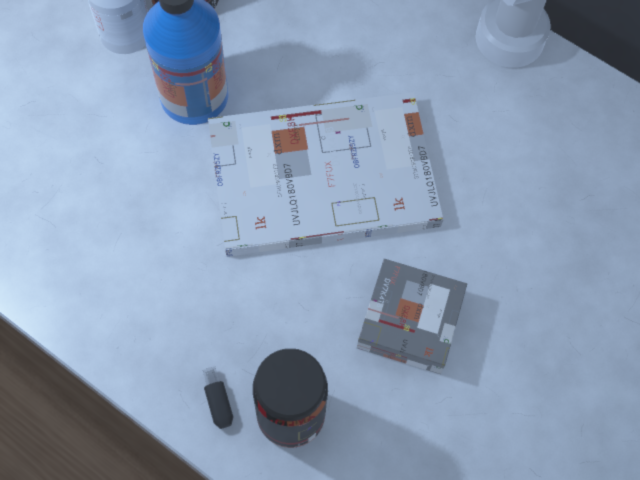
Q: What is the depth value of the book seen at 322,174? [m] Roughly is fine. Digits only.
A: 0.92
Q: Estimate the camera's range to the plug seen at 217,399. [m] Roughly is fine. Digits only.
A: 0.83
Q: farther from camera: the jar seen at 290,397 than the spot at 366,148? Yes or no?
A: no
